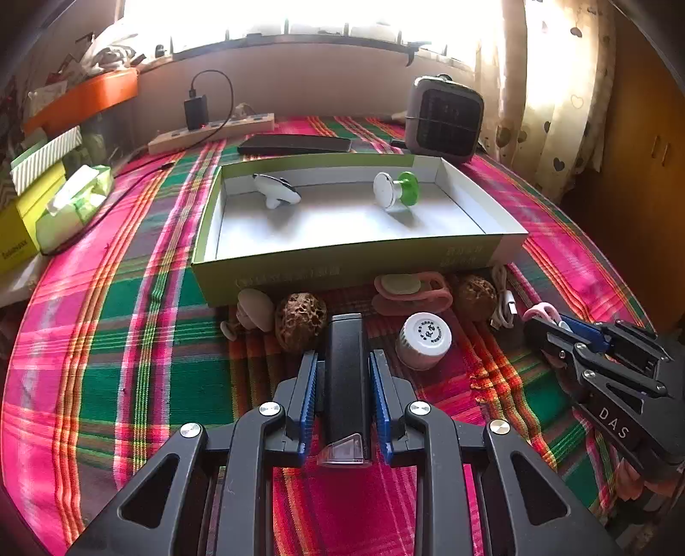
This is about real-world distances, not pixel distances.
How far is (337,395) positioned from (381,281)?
6.9 centimetres

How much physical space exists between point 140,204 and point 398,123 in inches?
21.57

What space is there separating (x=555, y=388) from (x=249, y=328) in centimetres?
19.3

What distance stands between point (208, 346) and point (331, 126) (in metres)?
0.48

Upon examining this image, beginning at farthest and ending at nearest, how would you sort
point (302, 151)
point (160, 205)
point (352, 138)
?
1. point (352, 138)
2. point (302, 151)
3. point (160, 205)

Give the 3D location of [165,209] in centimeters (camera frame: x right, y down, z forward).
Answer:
(-18.5, -8.5, 22.3)

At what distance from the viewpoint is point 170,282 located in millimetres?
160

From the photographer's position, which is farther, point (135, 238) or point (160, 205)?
point (160, 205)

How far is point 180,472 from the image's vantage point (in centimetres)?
4.6

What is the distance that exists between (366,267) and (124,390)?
16.4 cm

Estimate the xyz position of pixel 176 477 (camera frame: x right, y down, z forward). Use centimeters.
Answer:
(-4.2, 4.8, 4.5)

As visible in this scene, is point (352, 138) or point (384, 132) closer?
point (352, 138)

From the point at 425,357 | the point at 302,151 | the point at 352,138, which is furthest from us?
the point at 352,138

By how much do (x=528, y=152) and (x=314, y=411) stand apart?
988 mm

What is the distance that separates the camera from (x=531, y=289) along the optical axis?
18.3 cm

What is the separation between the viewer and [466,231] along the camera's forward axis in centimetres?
22.2

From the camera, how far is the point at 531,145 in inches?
24.22

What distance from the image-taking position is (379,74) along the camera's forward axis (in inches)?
18.82

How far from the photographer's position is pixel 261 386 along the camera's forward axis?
0.12m

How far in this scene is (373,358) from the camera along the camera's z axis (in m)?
0.11

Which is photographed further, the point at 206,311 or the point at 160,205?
the point at 160,205

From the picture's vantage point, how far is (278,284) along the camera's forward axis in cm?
14.7

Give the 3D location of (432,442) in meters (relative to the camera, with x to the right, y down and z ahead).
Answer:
(0.025, 0.042, 0.062)
